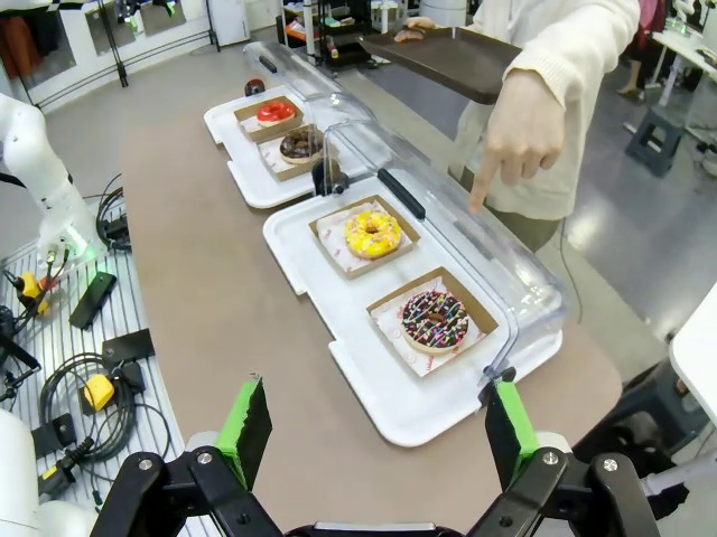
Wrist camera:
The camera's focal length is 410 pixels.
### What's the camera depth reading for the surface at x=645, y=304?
1.62 m

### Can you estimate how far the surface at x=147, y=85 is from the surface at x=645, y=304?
3.99 m

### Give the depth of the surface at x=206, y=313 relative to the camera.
0.61 m

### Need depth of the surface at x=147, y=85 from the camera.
2.97 m

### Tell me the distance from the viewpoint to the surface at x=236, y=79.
2.88 m

